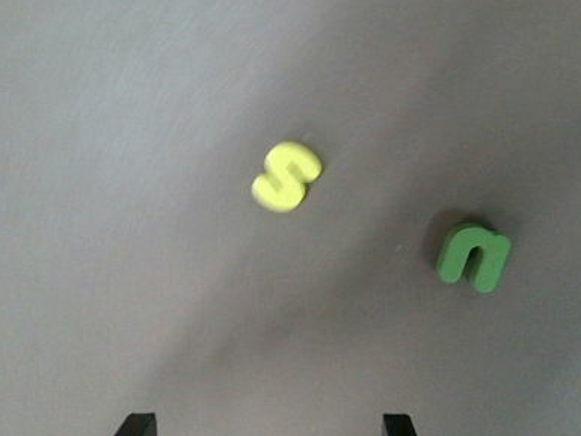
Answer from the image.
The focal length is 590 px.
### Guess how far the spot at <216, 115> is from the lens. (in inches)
~8.6 inches

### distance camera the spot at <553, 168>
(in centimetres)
~22.3 centimetres

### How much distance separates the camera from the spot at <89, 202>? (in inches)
~8.8 inches

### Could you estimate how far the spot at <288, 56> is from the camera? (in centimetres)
~21.3 centimetres

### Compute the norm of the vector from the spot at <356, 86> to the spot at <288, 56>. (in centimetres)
~2.7 centimetres

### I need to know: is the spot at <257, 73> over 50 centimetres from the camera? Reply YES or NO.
NO

